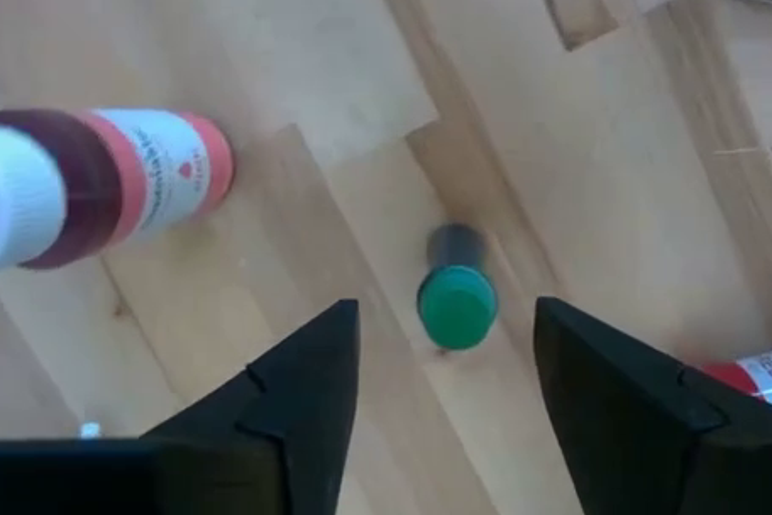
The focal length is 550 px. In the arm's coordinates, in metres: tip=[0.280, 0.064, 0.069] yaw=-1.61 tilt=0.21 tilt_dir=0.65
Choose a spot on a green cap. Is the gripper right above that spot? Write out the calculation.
Green cap: at (456, 295)
Spot straight below the gripper: (462, 301)
Gap right in the picture ≈ -0.001 m
Gap up in the picture ≈ 0.002 m
Picture right, in the arm's axes = (cos(yaw), sin(yaw)) = (cos(-1.61), sin(-1.61)) = (-0.039, -0.999)
Picture up, in the arm's axes = (-sin(yaw), cos(yaw)) = (0.999, -0.039)
Move = gap right × picture right + gap up × picture up = -0.001 × (-0.039, -0.999) + 0.002 × (0.999, -0.039) = (0.002, 0.001) m
New position = tip + move = (0.280, 0.064) + (0.002, 0.001) = (0.282, 0.065) m
Distance to move = √(0.002² + 0.001²) = 0.002 m
Lined up (within 0.02 m)? 0.002 < 0.02, so yes
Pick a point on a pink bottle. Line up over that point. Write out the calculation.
Pink bottle: at (31, 187)
Spot straight below the gripper: (462, 301)
Gap right in the picture ≈ -0.079 m
Gap up in the picture ≈ 0.029 m
Picture right, in the arm's axes = (cos(yaw), sin(yaw)) = (cos(-1.61), sin(-1.61)) = (-0.039, -0.999)
Picture up, in the arm's axes = (-sin(yaw), cos(yaw)) = (0.999, -0.039)
Move = gap right × picture right + gap up × picture up = -0.079 × (-0.039, -0.999) + 0.029 × (0.999, -0.039) = (0.032, 0.078) m
New position = tip + move = (0.280, 0.064) + (0.032, 0.078) = (0.312, 0.142) m
Distance to move = √(0.032² + 0.078²) = 0.084 m
Lined up to begin with (within 0.02 m)? 0.084 ≥ 0.02, so no
